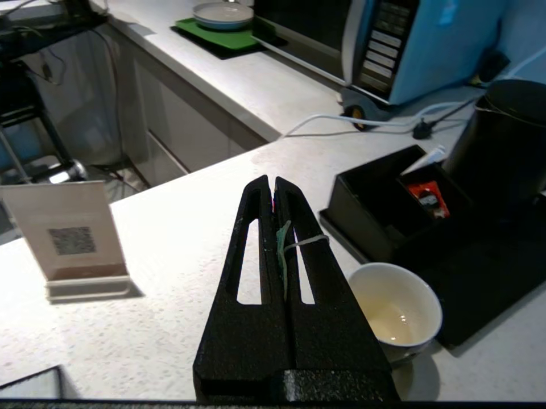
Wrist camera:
Let me check the distance from the spot at (538, 103) to the white cup at (396, 309).
Answer:
~320 mm
The spot at (264, 111) from the spot at (486, 95), distance?
Answer:
~424 mm
Compare the depth of the spot at (202, 293) and the spot at (116, 363); which is closer to the camera?
Answer:
the spot at (116, 363)
